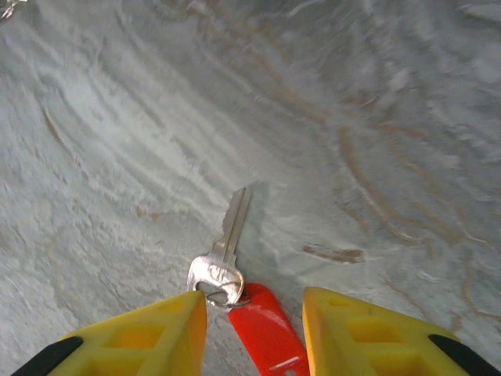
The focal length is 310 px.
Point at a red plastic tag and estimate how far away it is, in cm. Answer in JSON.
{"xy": [266, 329], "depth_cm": 12.6}
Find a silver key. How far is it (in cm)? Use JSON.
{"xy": [225, 254], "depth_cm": 12.9}
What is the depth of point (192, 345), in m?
0.076
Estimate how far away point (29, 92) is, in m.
0.142
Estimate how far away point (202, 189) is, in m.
0.130
